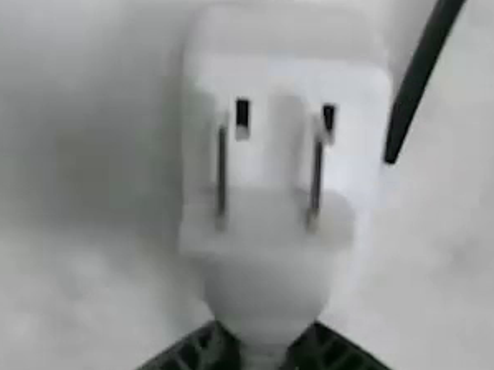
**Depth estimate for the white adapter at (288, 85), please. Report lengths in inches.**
about 4.6 inches

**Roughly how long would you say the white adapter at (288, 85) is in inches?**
about 2.3 inches

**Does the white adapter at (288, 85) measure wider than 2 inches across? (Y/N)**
N

